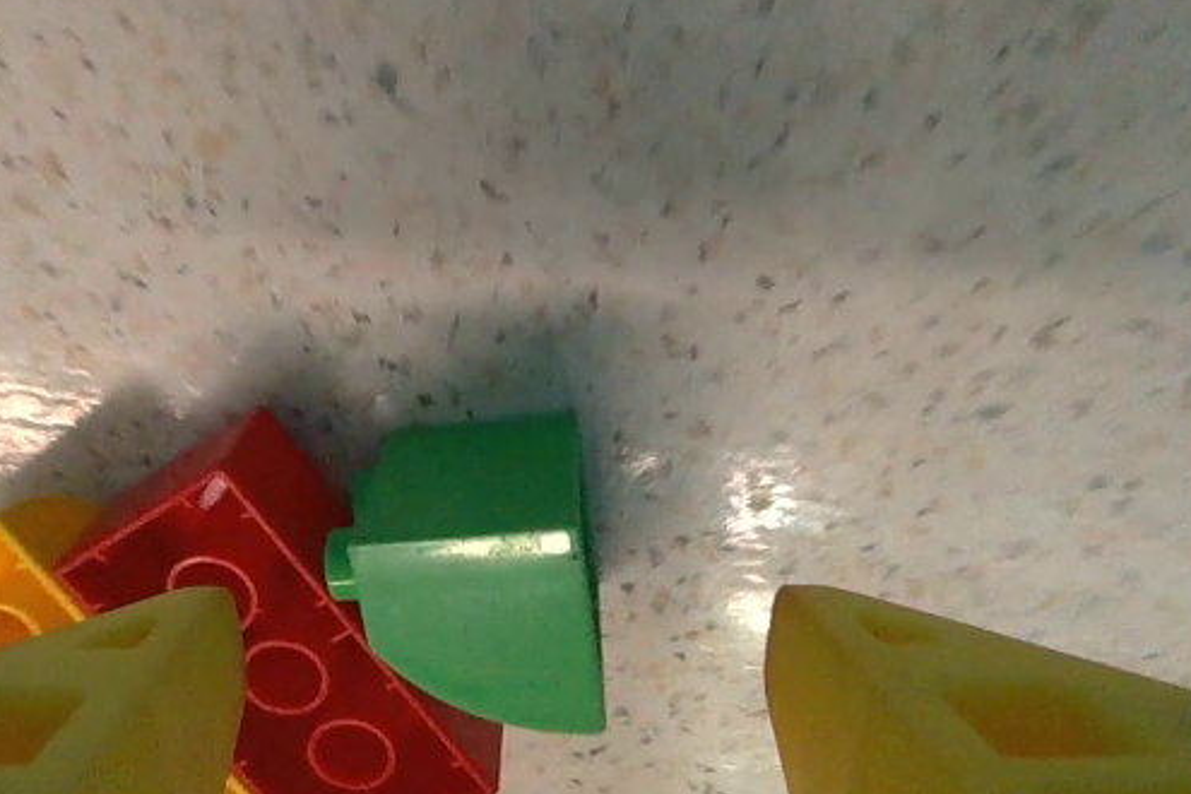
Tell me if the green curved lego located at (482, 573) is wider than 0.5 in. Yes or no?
Yes.
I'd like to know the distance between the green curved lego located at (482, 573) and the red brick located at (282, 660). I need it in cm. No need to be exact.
4
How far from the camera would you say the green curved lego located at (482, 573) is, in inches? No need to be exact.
5
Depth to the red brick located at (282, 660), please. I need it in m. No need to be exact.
0.13
